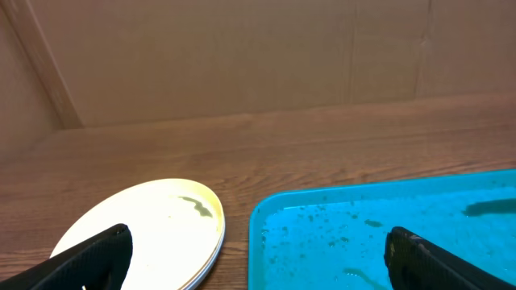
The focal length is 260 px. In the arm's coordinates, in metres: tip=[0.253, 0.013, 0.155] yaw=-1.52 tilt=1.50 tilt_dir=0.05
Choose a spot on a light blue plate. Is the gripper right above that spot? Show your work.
Light blue plate: pixel (319, 229)
Going straight down, the gripper lands: below the image
Gap right in the image ~ 0.056 m
Gap up in the image ~ 0.147 m
Image right, in the arm's axes = (cos(yaw), sin(yaw)) = (cos(-1.52), sin(-1.52)) = (0.051, -0.999)
Image up, in the arm's axes = (-sin(yaw), cos(yaw)) = (0.999, 0.051)
Move = gap right * image right + gap up * image up = 0.056 * (0.051, -0.999) + 0.147 * (0.999, 0.051) = (0.150, -0.048) m
Target = tip + move = (0.253, 0.013) + (0.150, -0.048) = (0.403, -0.035) m
Length of the move = sqrt(0.150**2 + (-0.048)**2) = 0.157 m
Lined up (within 0.02 m)? 0.157 >= 0.02, so no
